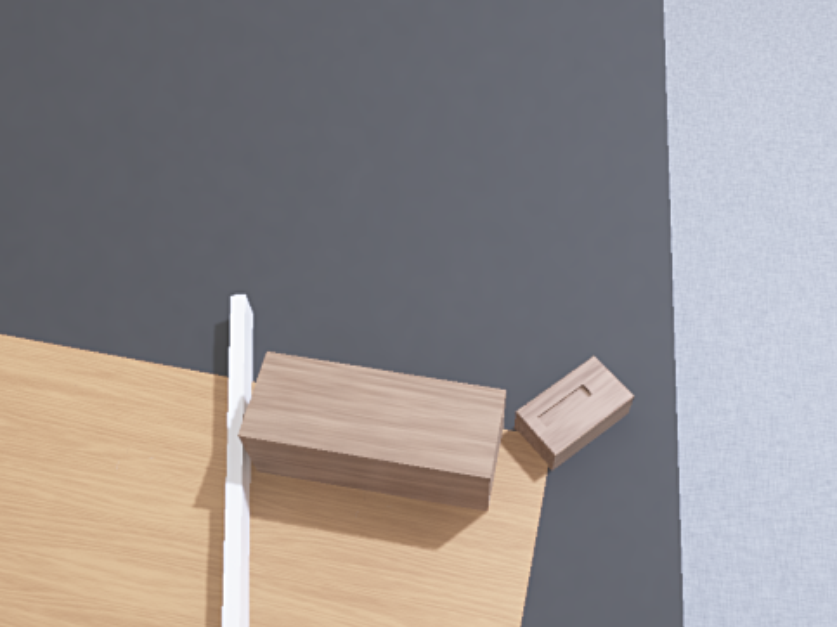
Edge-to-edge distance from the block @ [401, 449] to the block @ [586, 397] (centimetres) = 0.8
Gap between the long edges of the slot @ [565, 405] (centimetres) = 0.9
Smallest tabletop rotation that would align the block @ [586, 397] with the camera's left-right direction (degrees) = 36
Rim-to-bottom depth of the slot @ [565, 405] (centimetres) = 0.3
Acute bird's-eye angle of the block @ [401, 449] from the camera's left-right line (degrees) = 12
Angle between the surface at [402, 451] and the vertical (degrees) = 90
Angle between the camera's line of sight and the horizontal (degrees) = 57
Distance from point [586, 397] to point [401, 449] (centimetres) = 12.8
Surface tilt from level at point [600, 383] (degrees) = 1
